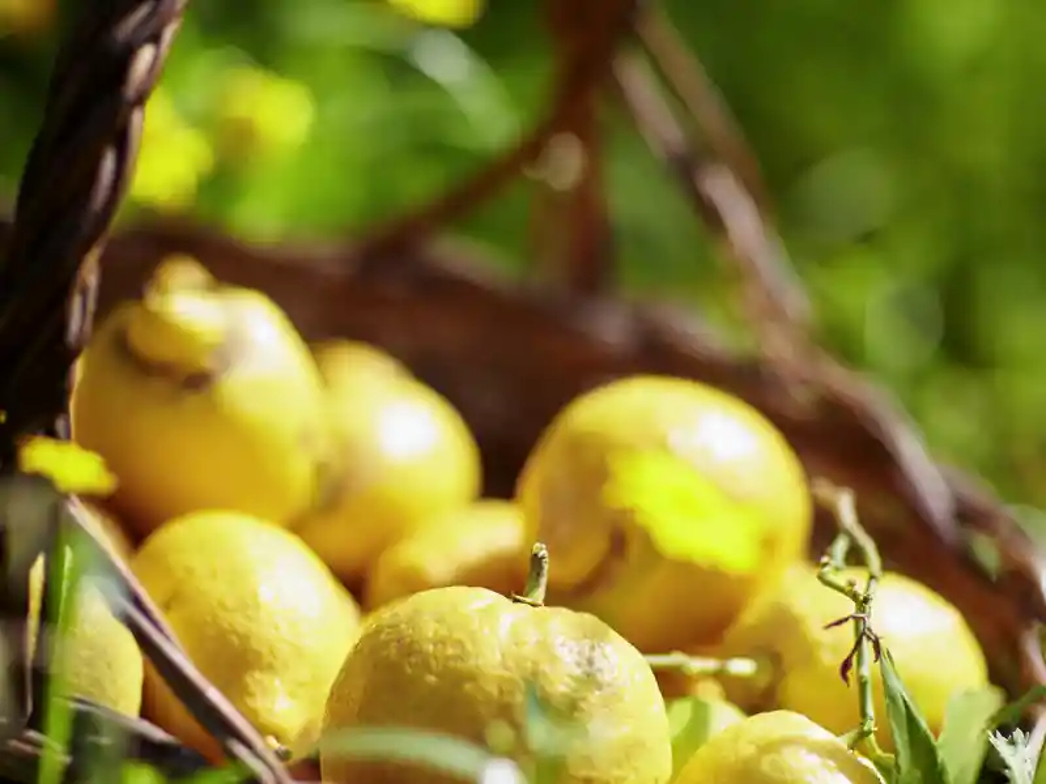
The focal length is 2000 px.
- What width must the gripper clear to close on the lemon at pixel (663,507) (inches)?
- Around 2.7 inches, I'd say.
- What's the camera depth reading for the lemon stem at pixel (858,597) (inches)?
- About 15.4 inches from the camera.
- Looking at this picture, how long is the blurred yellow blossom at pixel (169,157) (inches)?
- around 1.4 inches
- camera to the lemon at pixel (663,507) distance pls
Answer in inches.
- About 18.4 inches.
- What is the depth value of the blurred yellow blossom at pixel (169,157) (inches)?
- Roughly 24.1 inches.
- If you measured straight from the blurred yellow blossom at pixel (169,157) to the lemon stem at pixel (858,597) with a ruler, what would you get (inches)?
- It comes to 11.9 inches.
